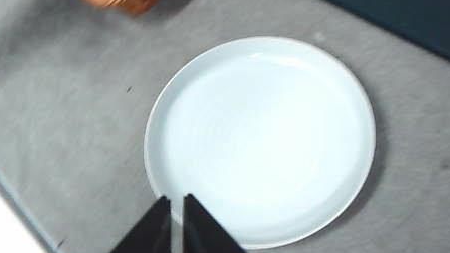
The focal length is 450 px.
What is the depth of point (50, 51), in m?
0.520
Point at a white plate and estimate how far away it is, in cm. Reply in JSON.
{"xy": [261, 127], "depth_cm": 38.6}
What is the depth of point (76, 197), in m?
0.421
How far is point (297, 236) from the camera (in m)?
0.327
